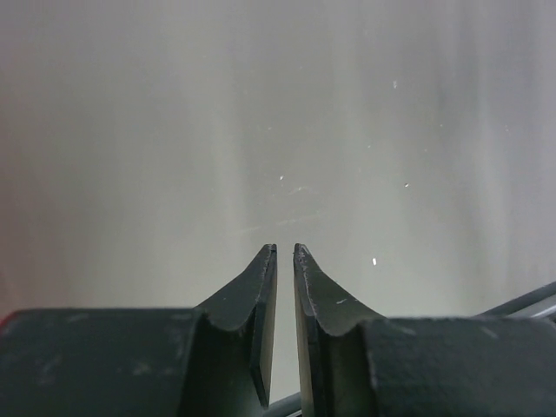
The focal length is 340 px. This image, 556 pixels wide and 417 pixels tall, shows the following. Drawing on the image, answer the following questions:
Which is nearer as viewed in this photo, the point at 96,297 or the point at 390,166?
the point at 96,297

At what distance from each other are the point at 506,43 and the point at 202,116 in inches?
14.66

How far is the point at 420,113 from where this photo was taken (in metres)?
0.362

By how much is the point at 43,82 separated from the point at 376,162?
0.948 ft

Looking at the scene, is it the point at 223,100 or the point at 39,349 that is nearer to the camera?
the point at 39,349

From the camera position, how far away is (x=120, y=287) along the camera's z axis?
26.9 centimetres

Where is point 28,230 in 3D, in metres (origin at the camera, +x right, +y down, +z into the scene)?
(-0.182, 0.015, 0.240)

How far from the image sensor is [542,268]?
0.493 metres

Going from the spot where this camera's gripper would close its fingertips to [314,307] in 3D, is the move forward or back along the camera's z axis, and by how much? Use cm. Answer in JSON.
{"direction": "back", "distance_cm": 6.7}

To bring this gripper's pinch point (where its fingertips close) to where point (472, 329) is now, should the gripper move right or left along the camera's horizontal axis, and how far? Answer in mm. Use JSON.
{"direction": "right", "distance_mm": 18}

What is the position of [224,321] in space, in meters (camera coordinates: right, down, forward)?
(-0.012, 0.024, 0.072)

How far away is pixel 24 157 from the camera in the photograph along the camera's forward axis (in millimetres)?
233

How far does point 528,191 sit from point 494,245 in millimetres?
90

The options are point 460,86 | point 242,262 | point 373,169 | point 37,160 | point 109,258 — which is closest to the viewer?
point 37,160

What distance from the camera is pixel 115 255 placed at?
26.4 centimetres

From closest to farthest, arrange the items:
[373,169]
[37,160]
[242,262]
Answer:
[37,160], [242,262], [373,169]

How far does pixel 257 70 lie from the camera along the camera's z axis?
11.30 inches

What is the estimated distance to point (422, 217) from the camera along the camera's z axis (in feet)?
1.262

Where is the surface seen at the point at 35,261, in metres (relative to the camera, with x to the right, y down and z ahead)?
(-0.180, 0.038, 0.244)

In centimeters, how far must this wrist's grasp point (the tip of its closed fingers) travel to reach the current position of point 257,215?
15.9

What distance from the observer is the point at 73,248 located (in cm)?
25.2

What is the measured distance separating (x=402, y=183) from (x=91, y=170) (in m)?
0.296

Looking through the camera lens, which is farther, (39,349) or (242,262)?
(242,262)

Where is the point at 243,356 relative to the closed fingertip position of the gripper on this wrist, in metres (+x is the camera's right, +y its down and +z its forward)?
(-0.007, 0.005, -0.094)

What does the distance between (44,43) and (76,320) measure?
0.270 metres

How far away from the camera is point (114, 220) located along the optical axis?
0.854 ft

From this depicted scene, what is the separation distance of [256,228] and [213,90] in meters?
0.122
